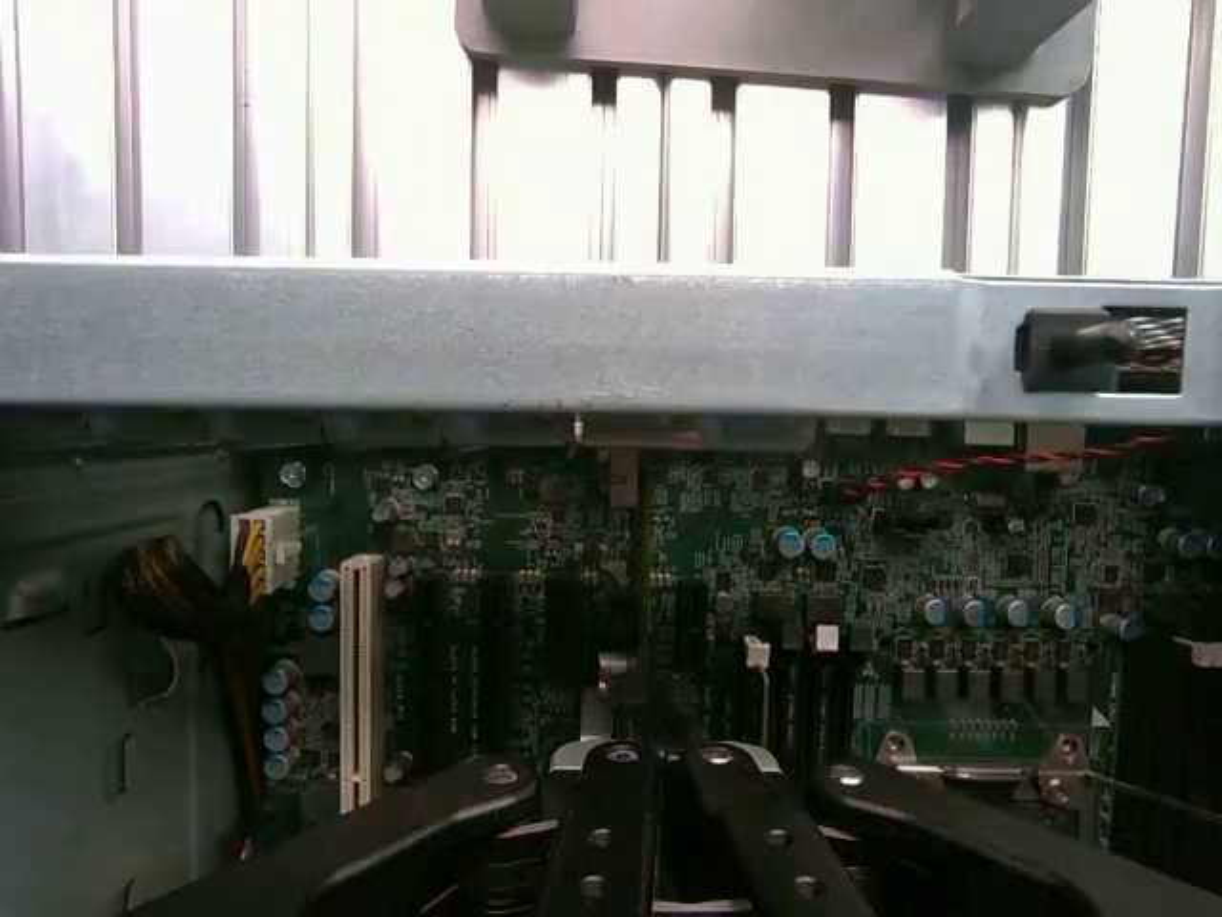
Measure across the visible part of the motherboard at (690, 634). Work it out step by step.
True size ≈ 27.5 cm
Edges: (265, 634), (1140, 636)
Size in the image = √((1140 − 265)² + (636 − 634)²) = 875 px
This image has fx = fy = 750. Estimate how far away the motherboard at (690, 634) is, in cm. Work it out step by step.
Depth = focal length × true size ÷ size in the image = 750 × 27.5 ÷ 875 = 23.6 cm
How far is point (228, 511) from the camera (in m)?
0.228
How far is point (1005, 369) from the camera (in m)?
0.086
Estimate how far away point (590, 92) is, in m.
0.246
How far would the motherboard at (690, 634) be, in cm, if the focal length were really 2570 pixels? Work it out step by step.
Depth = focal length × true size ÷ size in the image = 2570 × 27.5 ÷ 875 = 80.8 cm
